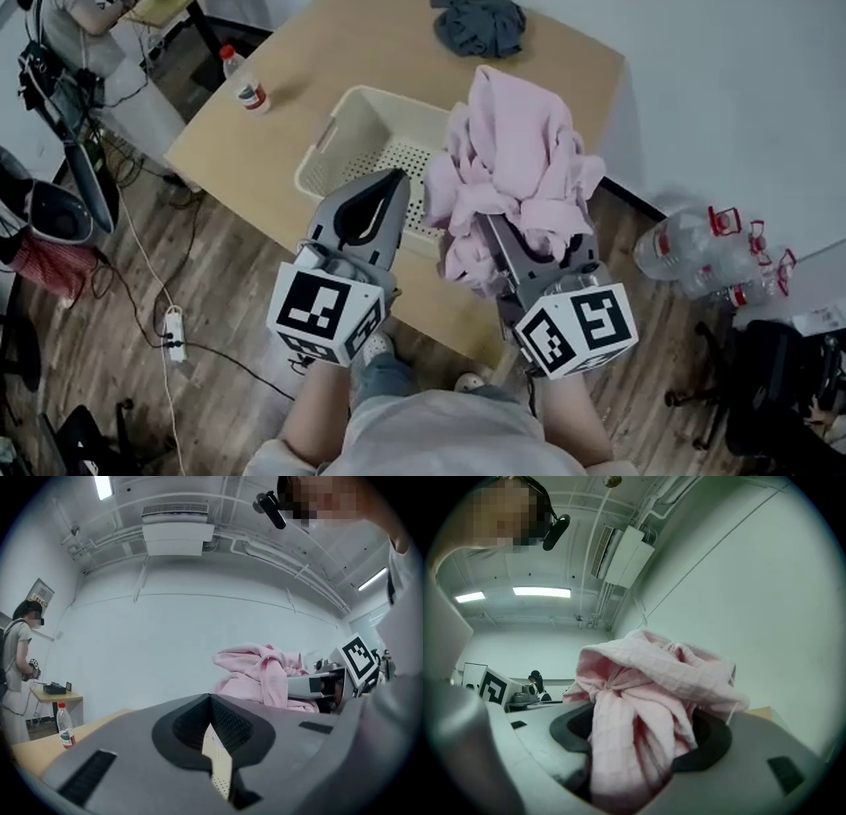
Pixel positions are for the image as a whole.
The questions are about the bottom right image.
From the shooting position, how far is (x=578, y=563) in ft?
5.213

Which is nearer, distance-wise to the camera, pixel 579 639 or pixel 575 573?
pixel 575 573

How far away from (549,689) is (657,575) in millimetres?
3580

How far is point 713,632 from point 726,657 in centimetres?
24.0

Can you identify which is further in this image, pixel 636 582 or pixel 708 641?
pixel 636 582

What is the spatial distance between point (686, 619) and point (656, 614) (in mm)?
545

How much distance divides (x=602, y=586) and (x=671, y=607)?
6.097 ft

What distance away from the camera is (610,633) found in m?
3.413

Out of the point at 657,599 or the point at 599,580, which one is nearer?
the point at 657,599

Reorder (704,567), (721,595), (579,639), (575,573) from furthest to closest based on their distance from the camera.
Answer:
(579,639) → (575,573) → (704,567) → (721,595)

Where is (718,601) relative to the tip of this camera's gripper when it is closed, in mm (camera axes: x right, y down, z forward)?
(740, -461, 584)

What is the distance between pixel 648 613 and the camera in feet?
5.280

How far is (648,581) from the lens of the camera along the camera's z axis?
1634 millimetres

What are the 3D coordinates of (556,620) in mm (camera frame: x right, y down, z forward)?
(-2304, -786, 2440)

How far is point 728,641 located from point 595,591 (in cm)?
261.3

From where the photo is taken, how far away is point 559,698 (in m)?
2.141

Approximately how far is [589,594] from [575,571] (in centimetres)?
63.6

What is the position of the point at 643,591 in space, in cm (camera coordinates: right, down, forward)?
(15.3, -105.8, 176.8)

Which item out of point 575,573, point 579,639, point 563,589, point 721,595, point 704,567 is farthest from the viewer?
point 579,639

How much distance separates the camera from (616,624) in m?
2.999

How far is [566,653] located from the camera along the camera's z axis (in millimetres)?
2557

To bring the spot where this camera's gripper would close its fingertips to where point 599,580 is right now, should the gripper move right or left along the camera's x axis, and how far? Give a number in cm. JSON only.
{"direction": "left", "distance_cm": 84.1}

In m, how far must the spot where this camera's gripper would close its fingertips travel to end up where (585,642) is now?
3.218

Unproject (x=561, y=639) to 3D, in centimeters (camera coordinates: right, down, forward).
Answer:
(-221.2, -24.7, 259.1)

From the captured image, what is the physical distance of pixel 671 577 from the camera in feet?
3.775

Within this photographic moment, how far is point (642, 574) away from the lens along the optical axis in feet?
5.865
